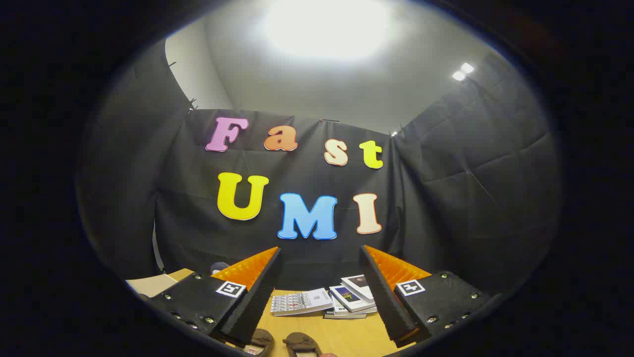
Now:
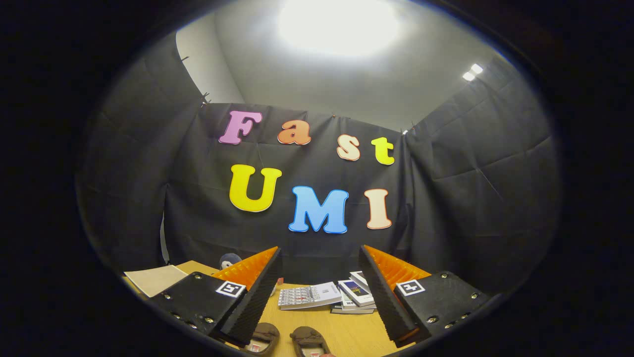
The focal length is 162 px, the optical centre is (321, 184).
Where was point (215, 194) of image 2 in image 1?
[203, 202]
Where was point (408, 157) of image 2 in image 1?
[397, 160]
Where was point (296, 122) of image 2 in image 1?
[282, 127]
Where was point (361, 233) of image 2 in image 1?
[351, 239]
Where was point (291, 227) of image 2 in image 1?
[280, 234]
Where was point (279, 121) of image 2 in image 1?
[265, 127]
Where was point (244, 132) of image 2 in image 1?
[231, 139]
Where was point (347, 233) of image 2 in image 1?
[337, 239]
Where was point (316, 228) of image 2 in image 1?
[305, 235]
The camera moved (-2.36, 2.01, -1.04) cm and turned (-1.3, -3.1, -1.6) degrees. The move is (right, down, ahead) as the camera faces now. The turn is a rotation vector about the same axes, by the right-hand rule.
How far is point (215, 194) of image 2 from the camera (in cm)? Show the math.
In image 1: (203, 202)
Lens distortion: too large to triangulate
Depth ~ 86.4 cm
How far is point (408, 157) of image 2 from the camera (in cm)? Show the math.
In image 1: (397, 160)
Lens distortion: too large to triangulate
Depth ~ 114.1 cm
